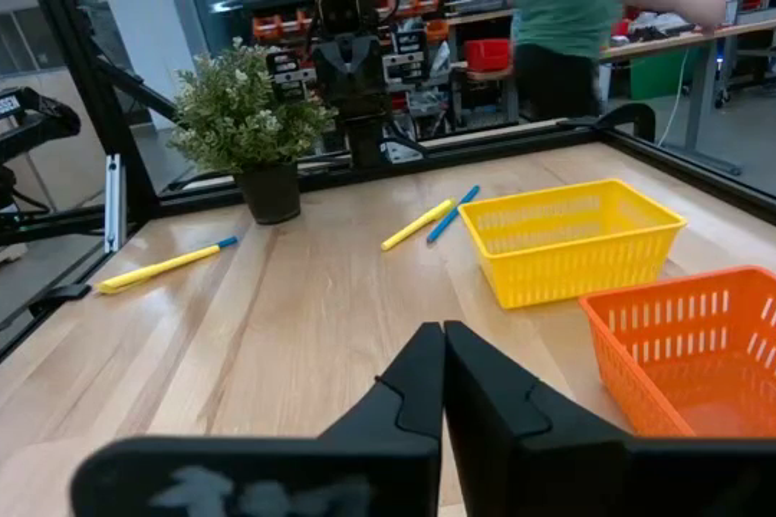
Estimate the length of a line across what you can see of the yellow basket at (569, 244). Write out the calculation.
Actual span ≈ 15.0 cm
Edge pixels: (479, 257), (684, 222)
Apparent span = √((684 − 479)² + (257 − 222)²) = 208 px
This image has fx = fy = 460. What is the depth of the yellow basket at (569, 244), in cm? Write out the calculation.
Depth = focal length × actual span / apparent span = 460 × 15.0 / 208 = 33.2 cm
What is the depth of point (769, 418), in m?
0.246
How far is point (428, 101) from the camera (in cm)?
232.0
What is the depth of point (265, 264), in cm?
51.7
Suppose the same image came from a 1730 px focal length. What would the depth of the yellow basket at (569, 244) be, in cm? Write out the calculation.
Depth = focal length × actual span / apparent span = 1730 × 15.0 / 208 = 124.8 cm
